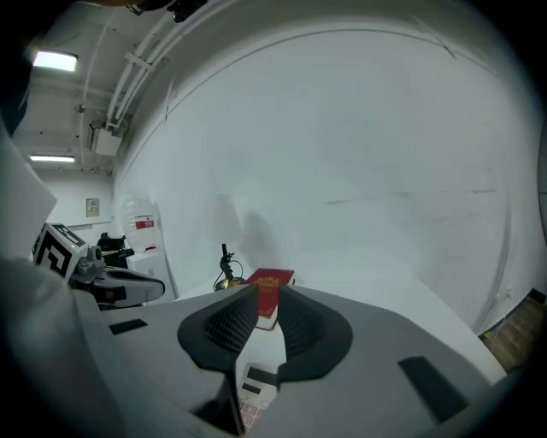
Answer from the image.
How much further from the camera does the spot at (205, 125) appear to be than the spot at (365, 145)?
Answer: The spot at (205, 125) is farther by 0.263 metres.
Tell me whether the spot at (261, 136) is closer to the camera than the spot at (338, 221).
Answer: no
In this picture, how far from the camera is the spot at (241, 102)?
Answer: Around 0.536 metres.
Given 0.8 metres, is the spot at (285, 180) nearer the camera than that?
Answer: yes
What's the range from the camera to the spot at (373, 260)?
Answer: Maybe 0.390 metres.
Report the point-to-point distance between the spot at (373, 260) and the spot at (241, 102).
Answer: Roughly 0.944 metres in a straight line.
